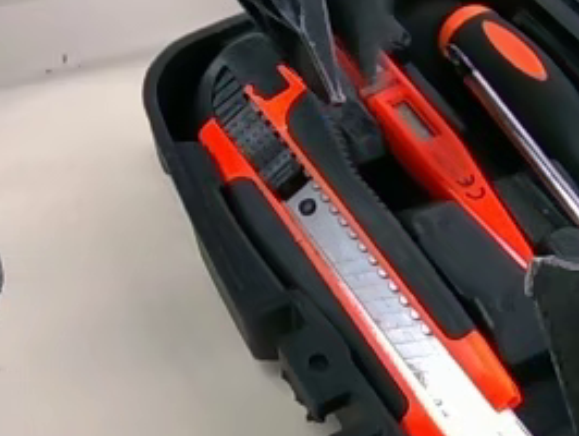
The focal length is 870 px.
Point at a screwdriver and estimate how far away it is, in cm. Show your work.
Position in the image: (536, 86)
Edge pixels: (530, 131), (574, 85)
Size in the image = sqrt((574 - 530)**2 + (131 - 85)**2) = 64 px
Real size ~ 2.0 cm
Distance from the camera = focal length * real size / size in the image = 870 * 2.0 / 64 = 27.2 cm
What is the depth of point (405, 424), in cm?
20.5
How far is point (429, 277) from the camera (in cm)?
22.6
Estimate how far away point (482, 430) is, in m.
0.202
